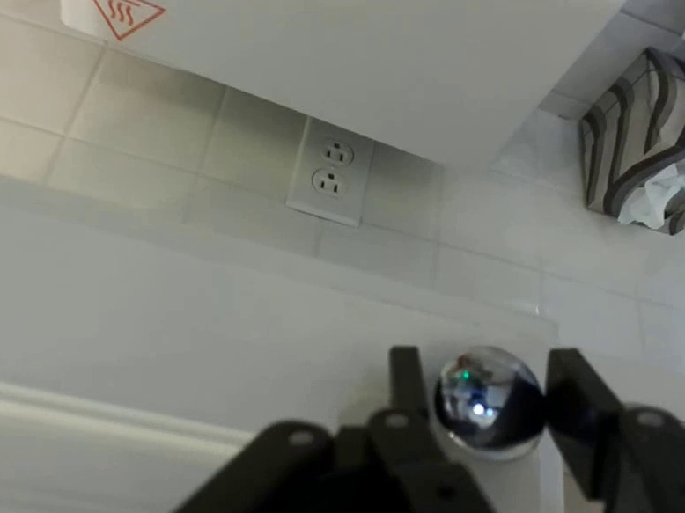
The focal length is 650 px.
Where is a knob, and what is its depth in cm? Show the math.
Location: (488, 401)
Endpoints: (489, 347), (489, 454)
Apparent size = 454 - 347 = 107 px
Real size ≈ 2.9 cm
Distance = focal length * real size / apparent size = 650 * 2.9 / 107 = 17.6 cm
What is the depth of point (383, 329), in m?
0.19
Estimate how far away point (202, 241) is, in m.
0.19
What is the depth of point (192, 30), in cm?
47.1
